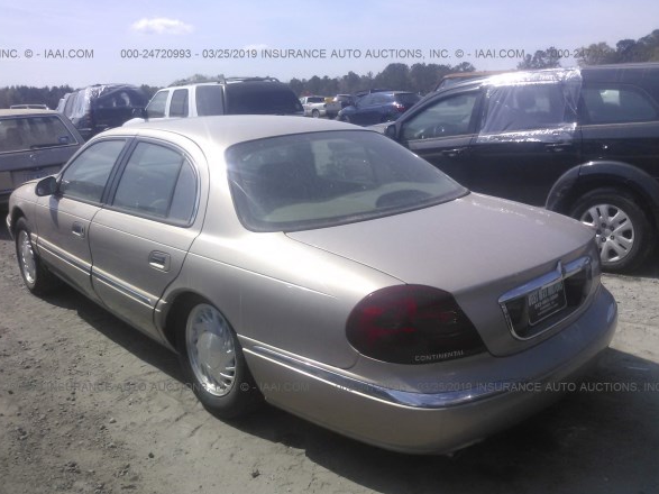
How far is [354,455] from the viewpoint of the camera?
120 inches

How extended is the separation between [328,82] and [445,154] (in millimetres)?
36452

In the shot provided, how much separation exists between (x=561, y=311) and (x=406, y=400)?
38.1 inches

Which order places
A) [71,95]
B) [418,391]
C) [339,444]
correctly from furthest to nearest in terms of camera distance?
[71,95], [339,444], [418,391]

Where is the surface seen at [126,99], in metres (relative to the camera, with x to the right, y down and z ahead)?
(-5.29, -3.84, 16.66)

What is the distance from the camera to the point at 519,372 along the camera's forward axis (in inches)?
103

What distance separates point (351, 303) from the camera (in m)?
2.54

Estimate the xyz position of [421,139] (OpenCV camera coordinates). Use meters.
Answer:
(0.96, -1.12, 6.72)

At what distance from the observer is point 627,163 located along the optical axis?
5276 mm

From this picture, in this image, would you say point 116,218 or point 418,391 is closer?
point 418,391

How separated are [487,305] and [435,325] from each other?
247 mm

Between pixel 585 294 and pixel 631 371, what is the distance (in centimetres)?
89

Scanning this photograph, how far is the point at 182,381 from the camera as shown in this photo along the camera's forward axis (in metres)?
3.95

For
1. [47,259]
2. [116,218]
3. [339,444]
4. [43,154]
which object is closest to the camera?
[339,444]

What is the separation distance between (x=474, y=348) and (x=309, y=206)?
120cm

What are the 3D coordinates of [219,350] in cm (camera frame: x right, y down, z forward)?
(-58, 54, 335)

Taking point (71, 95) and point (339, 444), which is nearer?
point (339, 444)

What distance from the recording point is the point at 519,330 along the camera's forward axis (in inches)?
106

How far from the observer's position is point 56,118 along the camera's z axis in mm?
9210

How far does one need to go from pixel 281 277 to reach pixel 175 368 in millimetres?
1693

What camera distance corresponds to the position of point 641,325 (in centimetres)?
434

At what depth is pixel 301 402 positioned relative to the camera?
2816 mm

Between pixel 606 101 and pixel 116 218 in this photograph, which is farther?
pixel 606 101
